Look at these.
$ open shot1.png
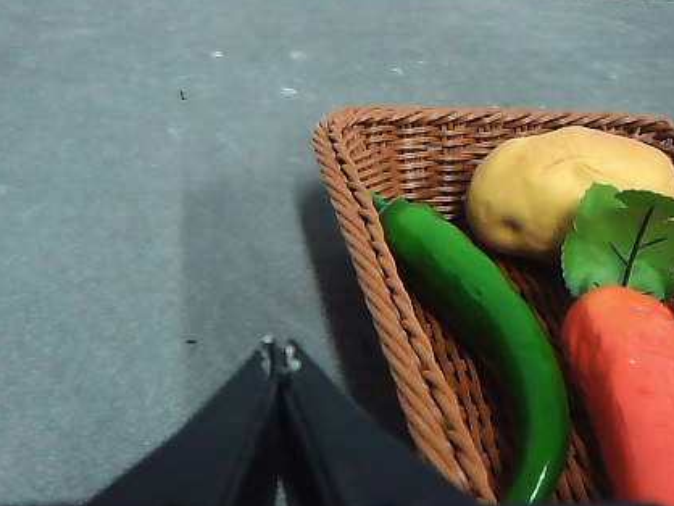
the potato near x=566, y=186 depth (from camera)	32.0 centimeters
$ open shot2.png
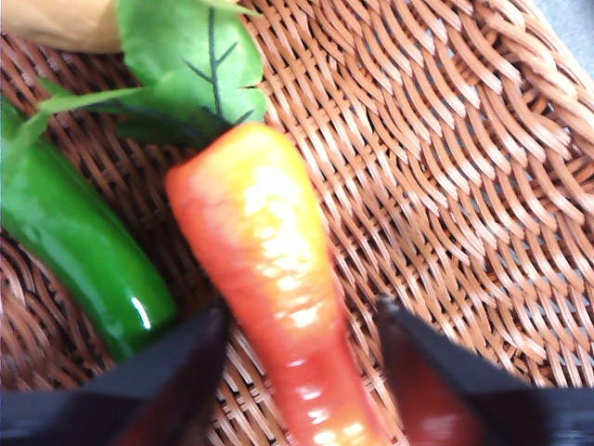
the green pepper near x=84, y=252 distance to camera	11.9 centimeters
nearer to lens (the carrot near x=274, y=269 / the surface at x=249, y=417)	the carrot near x=274, y=269
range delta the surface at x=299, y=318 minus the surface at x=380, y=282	-2.8 centimeters
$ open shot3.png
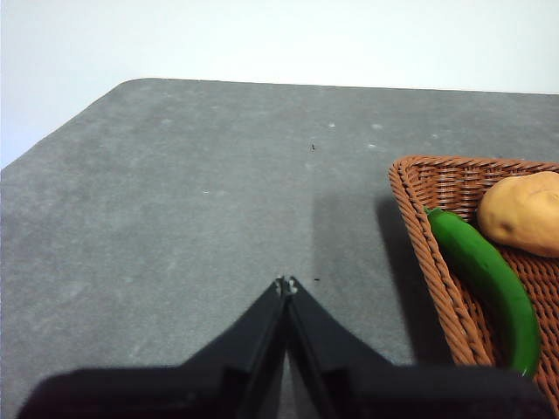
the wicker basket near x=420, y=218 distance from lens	27.1 centimeters
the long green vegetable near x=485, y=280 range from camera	26.1 centimeters
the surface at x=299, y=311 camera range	10.4 centimeters
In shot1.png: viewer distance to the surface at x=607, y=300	28.0 centimeters
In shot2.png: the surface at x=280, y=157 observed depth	12.0 centimeters
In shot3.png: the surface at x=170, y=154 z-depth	48.3 centimeters
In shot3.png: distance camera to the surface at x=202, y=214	37.7 centimeters
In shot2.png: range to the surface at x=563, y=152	12.2 centimeters
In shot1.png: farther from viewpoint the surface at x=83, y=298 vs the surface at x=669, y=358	the surface at x=83, y=298
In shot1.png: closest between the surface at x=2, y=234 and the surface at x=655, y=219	the surface at x=655, y=219
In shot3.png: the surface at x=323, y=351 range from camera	8.4 centimeters
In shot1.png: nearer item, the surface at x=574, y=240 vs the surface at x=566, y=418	the surface at x=566, y=418
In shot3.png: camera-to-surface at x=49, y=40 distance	70.1 centimeters
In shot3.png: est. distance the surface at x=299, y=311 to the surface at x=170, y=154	41.6 centimeters
